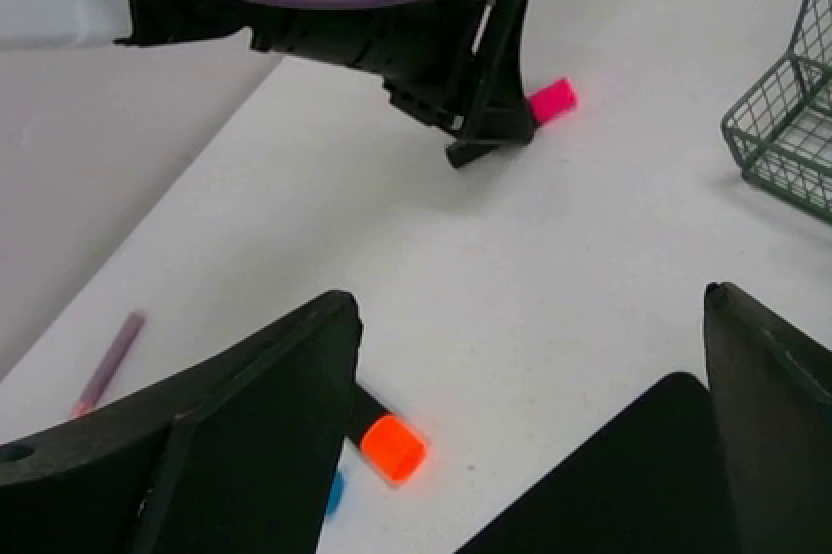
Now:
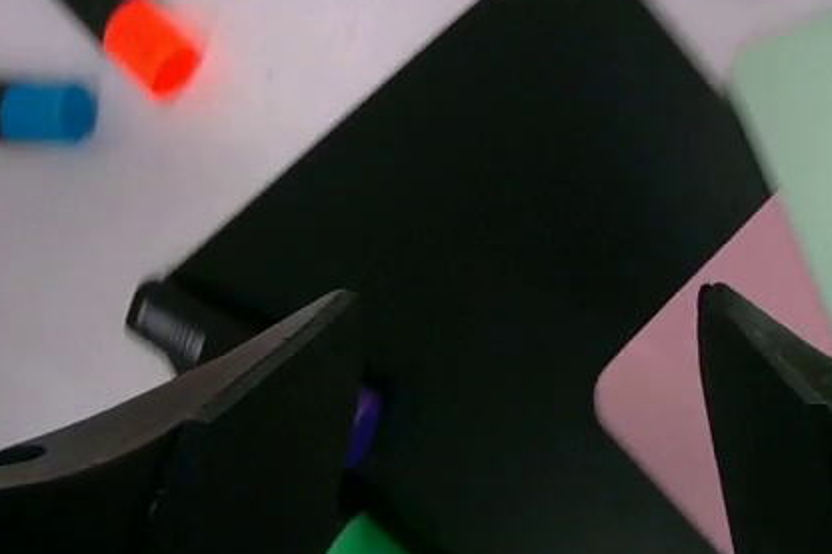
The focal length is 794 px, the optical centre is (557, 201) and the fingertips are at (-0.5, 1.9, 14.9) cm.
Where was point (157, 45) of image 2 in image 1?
[396, 447]
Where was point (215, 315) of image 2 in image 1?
out of view
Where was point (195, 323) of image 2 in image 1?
out of view
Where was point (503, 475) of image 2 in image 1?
out of view
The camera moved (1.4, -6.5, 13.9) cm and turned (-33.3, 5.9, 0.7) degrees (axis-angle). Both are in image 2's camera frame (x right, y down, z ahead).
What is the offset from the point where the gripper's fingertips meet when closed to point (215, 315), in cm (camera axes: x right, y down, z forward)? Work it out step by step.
Same point in image 1: out of view, so can't triangulate
Depth ≈ 27.5 cm
Right of the camera ≈ -12.0 cm
Down from the camera ≈ 3.9 cm
From the fingertips = (right, down, depth) - fingertips = (-12.0, 3.9, 27.5) - (-0.5, 1.9, 14.9) = (-11.5, 2.0, 12.6) cm
Between the fingers? no
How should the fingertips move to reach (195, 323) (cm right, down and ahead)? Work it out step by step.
Same point in image 1: out of view, so can't triangulate
Depth ≈ 27.3 cm
Right of the camera ≈ -12.6 cm
Down from the camera ≈ 4.2 cm
From the fingertips = (right, down, depth) - fingertips = (-12.6, 4.2, 27.3) - (-0.5, 1.9, 14.9) = (-12.1, 2.3, 12.4) cm
Between the fingers? no
